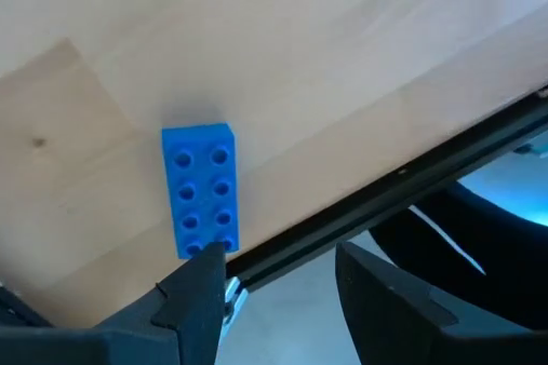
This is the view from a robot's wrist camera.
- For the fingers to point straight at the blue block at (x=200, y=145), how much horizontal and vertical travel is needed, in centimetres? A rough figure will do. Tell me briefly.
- Slide 3 centimetres left and 2 centimetres up.
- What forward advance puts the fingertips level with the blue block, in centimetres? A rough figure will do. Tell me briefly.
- The blue block: 6 centimetres.
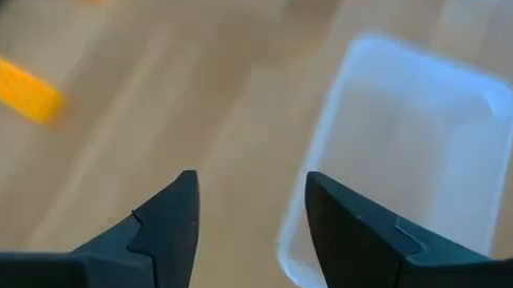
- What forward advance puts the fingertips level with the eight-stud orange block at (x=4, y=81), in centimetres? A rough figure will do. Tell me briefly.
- The eight-stud orange block at (x=4, y=81): 18 centimetres.
